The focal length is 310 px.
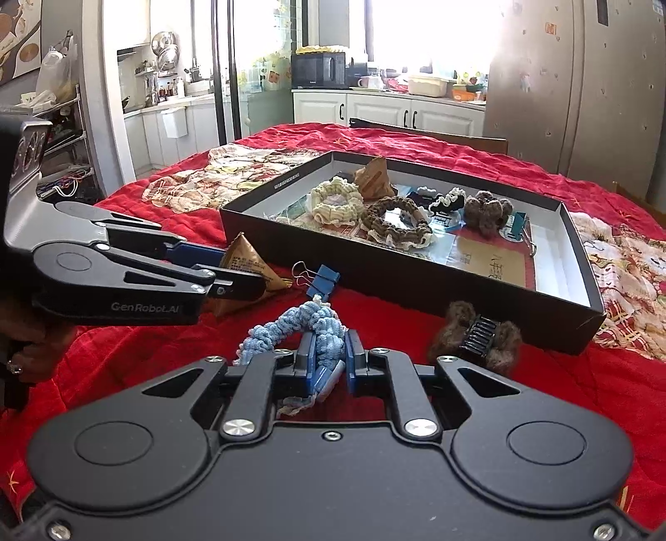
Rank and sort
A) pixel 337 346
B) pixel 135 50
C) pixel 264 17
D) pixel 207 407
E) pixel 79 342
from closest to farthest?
pixel 207 407, pixel 337 346, pixel 79 342, pixel 264 17, pixel 135 50

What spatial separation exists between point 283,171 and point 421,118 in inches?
60.69

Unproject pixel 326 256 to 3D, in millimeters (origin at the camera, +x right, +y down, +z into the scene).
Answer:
(-3, -4, 233)

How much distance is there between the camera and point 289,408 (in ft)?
0.42

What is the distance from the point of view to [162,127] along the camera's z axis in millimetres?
2798

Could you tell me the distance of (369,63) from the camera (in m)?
1.95

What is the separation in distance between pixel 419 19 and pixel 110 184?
229.1 cm

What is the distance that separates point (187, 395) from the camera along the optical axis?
6.3cm

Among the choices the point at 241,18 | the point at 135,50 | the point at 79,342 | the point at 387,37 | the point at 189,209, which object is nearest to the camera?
the point at 79,342

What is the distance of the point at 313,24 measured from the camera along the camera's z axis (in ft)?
6.49

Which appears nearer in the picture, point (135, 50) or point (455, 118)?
point (455, 118)

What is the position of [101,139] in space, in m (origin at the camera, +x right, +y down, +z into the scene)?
(-1.086, -0.580, 1.084)

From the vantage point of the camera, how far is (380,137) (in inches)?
25.32

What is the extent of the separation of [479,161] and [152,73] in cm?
411.1

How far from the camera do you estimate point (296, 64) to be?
1945mm

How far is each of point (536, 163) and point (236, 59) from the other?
1862mm

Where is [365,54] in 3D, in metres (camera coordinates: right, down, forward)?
(0.256, -1.547, 1.937)

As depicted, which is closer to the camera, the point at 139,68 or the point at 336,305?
the point at 336,305

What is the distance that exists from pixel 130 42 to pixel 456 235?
14.323 ft

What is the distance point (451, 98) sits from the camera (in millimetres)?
1698

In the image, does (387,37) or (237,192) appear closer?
(237,192)

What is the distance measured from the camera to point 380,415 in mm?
149

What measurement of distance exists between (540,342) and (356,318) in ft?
0.44
